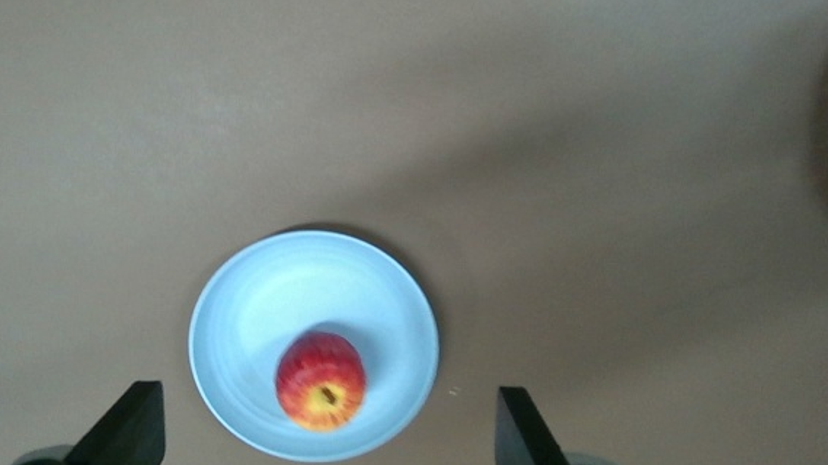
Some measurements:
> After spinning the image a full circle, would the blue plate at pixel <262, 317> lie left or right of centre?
Left.
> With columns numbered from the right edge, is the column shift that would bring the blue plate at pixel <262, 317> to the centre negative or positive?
Negative.
